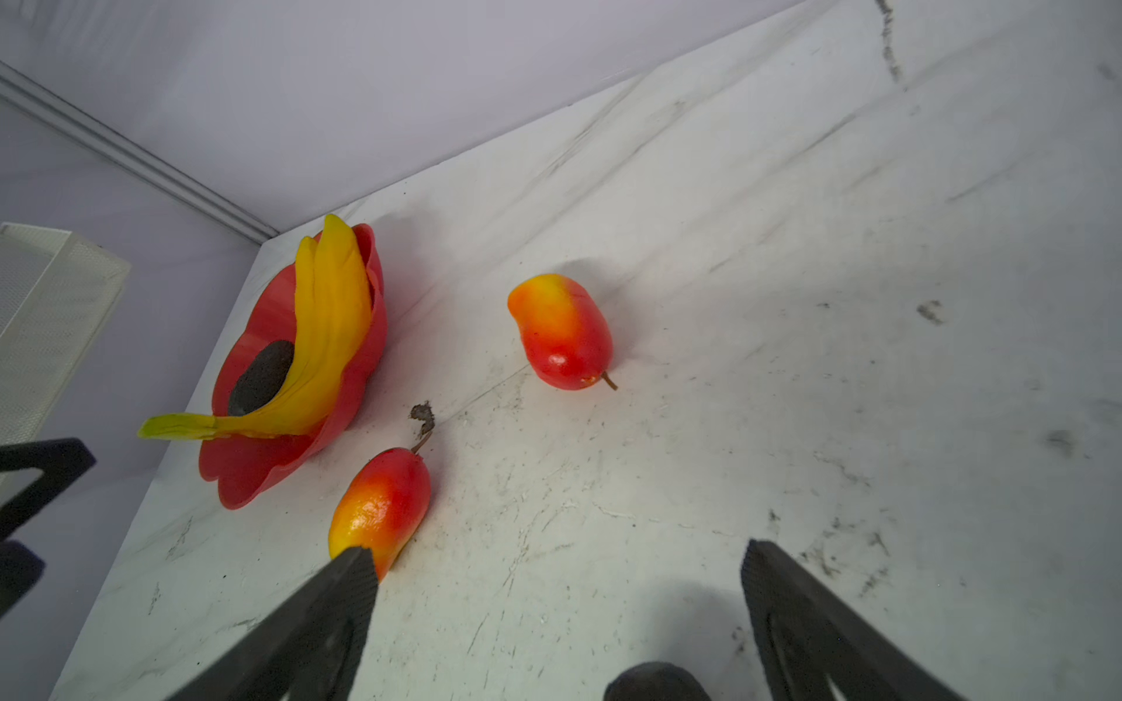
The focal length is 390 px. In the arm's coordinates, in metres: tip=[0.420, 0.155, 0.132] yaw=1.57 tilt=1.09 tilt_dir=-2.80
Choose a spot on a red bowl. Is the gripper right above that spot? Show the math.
Red bowl: pixel (247, 463)
Spot straight below the gripper: (683, 570)
Offset right in the image ≈ -0.356 m
Offset up in the image ≈ 0.082 m
Image right, in the arm's axes = (cos(yaw), sin(yaw)) = (cos(1.57), sin(1.57)) = (0.001, 1.000)
Image up, in the arm's axes = (-sin(yaw), cos(yaw)) = (-1.000, 0.001)
Move = offset right × image right + offset up × image up = -0.356 × (0.001, 1.000) + 0.082 × (-1.000, 0.001) = (-0.082, -0.356) m
Target = tip + move = (0.420, 0.155) + (-0.082, -0.356) = (0.338, -0.201) m
Distance to move = √((-0.082)² + (-0.356)²) = 0.365 m
Lined up (within 0.02 m)? 0.365 ≥ 0.02, so no
